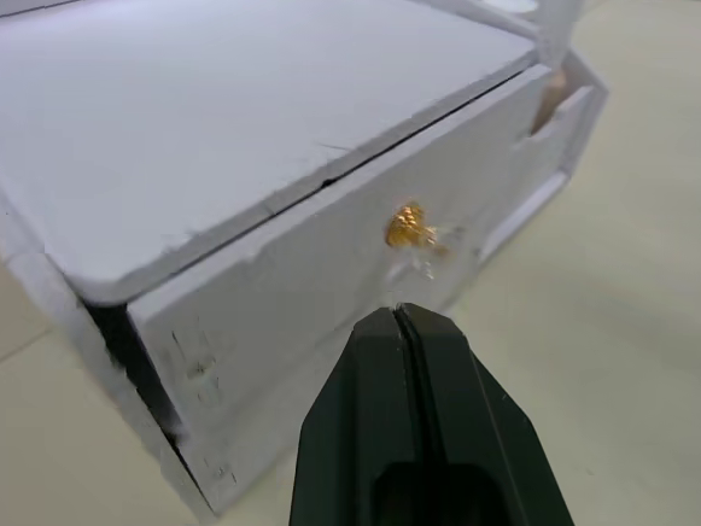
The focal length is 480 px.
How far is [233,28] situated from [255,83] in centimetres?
4.1

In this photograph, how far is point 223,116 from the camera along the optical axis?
0.393 feet

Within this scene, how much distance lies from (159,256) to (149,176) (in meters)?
0.027

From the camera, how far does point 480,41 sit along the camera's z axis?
15.8 centimetres

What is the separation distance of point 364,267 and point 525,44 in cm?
9.7

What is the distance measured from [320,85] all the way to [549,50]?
0.089m

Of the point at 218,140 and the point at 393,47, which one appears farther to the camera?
the point at 393,47

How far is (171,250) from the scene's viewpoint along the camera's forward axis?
8.5 centimetres

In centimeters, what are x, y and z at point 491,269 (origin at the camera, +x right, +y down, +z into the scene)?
(7.3, 0.3, 24.8)

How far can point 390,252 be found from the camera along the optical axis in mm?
136

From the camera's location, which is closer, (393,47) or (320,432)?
(320,432)

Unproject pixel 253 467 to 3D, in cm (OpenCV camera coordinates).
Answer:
(-3.3, 6.9, 15.8)

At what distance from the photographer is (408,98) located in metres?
0.129

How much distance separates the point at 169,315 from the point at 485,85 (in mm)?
112

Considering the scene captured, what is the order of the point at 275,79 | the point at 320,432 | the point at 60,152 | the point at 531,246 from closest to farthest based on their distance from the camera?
the point at 320,432 < the point at 60,152 < the point at 275,79 < the point at 531,246

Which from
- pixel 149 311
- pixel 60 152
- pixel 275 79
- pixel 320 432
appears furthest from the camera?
pixel 275 79

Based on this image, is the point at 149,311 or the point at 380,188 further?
the point at 380,188

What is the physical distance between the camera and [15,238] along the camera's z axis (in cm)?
9.2

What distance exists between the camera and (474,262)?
22.3 cm

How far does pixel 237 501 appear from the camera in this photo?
0.164 m

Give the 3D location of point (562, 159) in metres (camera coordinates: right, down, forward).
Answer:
(0.125, -0.061, 0.280)

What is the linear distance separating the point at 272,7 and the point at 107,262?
0.129 m

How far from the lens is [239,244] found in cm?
9.1
